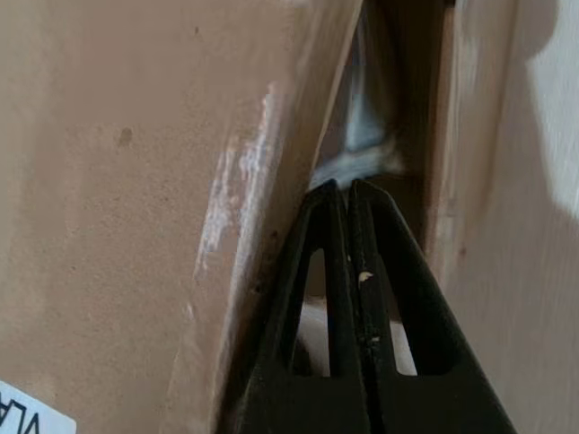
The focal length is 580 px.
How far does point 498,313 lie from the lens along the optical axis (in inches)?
14.87

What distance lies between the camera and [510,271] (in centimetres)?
35.8

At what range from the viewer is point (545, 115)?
30.0 cm

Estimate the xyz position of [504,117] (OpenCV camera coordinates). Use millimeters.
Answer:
(116, -54, 311)

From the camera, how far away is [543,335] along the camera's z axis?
14.57 inches

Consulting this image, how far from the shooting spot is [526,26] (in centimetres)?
28.3

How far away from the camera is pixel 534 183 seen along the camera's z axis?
1.055 feet

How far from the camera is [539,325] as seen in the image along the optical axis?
36.8cm

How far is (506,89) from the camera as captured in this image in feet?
0.992

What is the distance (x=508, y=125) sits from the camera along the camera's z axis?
31.2 centimetres
